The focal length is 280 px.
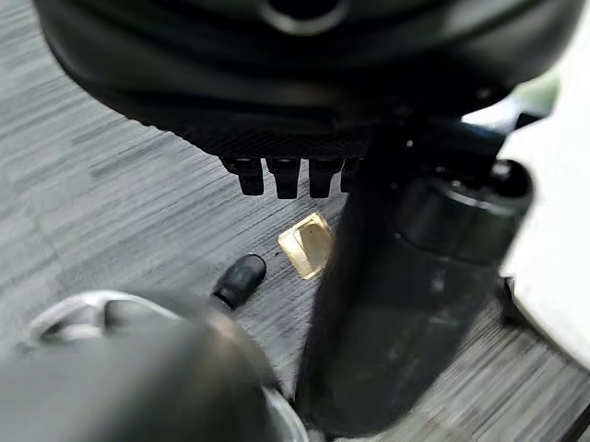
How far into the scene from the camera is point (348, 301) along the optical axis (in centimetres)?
6.2

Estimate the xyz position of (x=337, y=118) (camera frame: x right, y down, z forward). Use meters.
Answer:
(0.005, -0.023, 0.055)

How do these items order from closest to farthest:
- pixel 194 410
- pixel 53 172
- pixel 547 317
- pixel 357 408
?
pixel 357 408, pixel 194 410, pixel 547 317, pixel 53 172

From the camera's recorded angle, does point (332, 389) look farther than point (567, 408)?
No

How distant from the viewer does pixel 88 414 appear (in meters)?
0.084

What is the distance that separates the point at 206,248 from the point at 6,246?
1.226 ft

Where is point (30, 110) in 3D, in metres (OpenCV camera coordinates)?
(-0.588, -0.256, 0.574)

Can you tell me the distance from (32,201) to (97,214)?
0.408 feet

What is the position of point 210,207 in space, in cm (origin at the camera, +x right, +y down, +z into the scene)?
(-21.5, -5.5, 59.5)

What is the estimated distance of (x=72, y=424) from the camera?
0.261 feet

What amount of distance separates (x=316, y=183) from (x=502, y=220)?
0.117 meters

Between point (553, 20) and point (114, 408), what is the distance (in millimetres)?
139

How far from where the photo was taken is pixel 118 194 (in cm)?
57.4

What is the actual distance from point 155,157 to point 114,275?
0.256 meters

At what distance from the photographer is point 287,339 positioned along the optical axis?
1.942ft

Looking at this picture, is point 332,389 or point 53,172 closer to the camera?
point 332,389

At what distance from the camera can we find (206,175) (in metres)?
0.604

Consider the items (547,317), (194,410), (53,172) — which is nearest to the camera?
(194,410)

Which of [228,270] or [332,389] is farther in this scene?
[228,270]

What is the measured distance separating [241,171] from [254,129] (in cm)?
7.1

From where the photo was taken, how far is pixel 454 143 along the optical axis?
51 millimetres

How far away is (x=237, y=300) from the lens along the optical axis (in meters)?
0.556

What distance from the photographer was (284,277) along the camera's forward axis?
0.605 m
